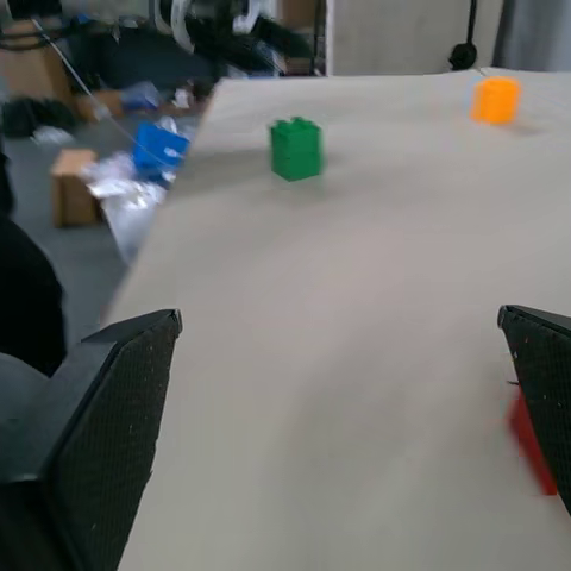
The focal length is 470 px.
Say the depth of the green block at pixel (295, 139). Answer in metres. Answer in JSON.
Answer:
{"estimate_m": 0.358}
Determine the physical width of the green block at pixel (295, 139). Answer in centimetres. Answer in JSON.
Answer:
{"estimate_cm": 3.9}
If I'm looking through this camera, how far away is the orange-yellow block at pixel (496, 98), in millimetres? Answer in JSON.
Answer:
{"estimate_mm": 498}
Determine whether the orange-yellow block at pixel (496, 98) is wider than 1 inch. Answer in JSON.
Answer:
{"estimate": true}
